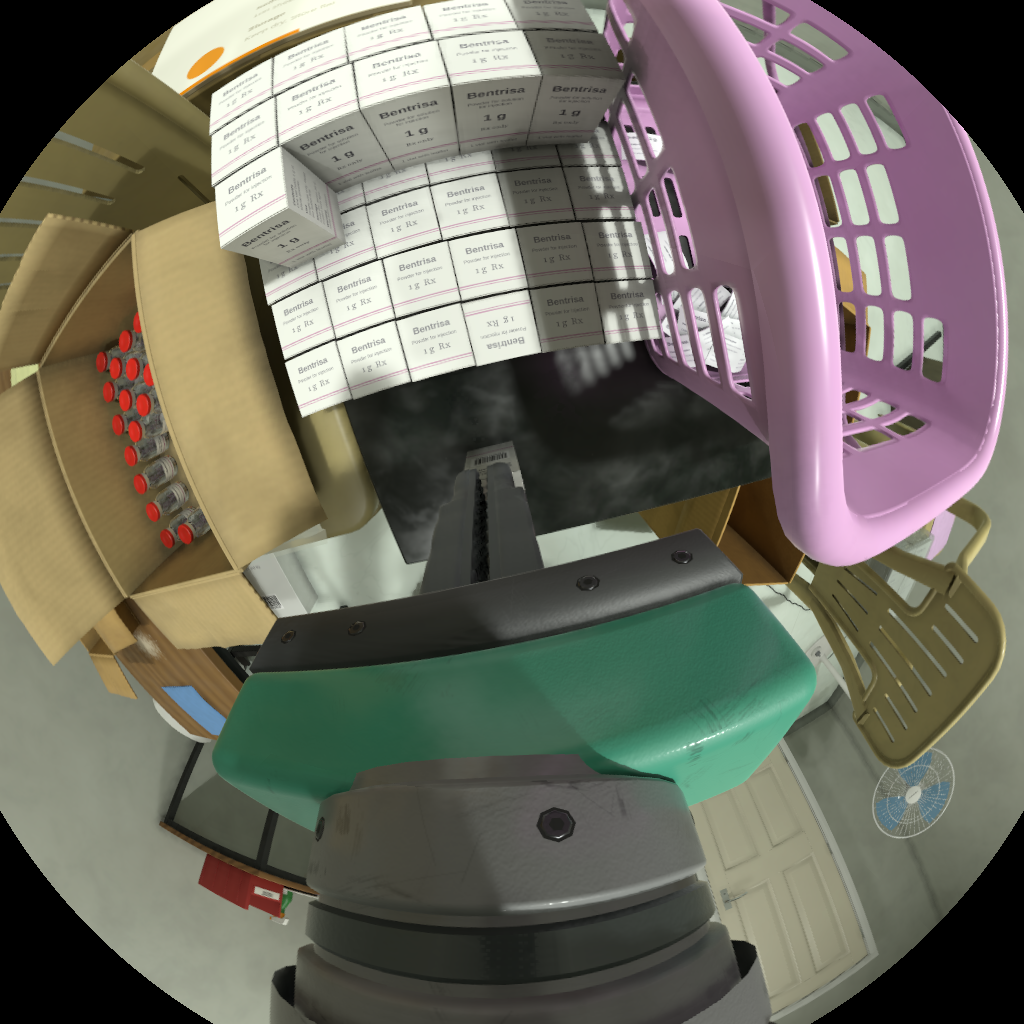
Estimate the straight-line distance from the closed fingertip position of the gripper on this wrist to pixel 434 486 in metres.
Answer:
0.11

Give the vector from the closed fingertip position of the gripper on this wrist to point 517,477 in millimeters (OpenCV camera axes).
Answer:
(16, -7, 22)

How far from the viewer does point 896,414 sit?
13.7cm

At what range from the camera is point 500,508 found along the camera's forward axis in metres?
0.13

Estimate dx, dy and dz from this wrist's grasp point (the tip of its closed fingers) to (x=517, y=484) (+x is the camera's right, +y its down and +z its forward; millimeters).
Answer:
(16, -3, 17)

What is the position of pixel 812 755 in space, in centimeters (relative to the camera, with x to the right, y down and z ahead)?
(213.1, 172.7, 145.7)

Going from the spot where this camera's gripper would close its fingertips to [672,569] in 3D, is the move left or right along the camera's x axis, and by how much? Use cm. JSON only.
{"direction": "right", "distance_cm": 4.5}

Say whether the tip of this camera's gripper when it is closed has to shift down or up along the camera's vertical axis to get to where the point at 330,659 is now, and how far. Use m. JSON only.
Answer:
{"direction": "down", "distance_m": 0.043}

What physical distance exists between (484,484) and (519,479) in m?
0.02

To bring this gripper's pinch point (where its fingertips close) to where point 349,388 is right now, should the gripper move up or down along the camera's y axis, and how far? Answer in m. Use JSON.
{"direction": "up", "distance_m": 0.058}

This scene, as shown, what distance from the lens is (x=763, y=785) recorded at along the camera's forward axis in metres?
1.41

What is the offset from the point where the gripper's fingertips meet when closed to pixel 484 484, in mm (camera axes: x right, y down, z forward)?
(-3, -3, 24)

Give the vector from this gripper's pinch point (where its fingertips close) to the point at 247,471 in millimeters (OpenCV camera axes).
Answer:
(-162, -14, 5)

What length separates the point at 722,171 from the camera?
0.205 ft

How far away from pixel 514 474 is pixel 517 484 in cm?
1.1

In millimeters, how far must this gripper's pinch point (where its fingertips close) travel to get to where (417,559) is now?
159

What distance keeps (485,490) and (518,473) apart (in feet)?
0.07

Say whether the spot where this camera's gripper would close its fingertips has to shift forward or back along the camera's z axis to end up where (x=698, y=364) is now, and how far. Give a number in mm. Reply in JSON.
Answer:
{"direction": "back", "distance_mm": 33}

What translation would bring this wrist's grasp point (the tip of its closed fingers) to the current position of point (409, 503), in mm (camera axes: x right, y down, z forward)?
(-73, 6, 105)

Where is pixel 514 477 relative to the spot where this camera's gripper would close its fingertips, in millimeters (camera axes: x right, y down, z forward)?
(14, -7, 23)
